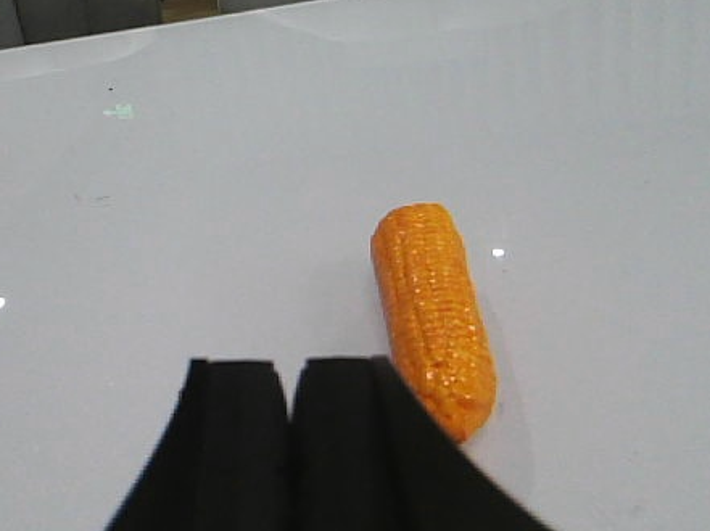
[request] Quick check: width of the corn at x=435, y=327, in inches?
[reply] 1.5 inches
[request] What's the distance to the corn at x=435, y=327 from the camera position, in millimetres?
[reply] 318 millimetres
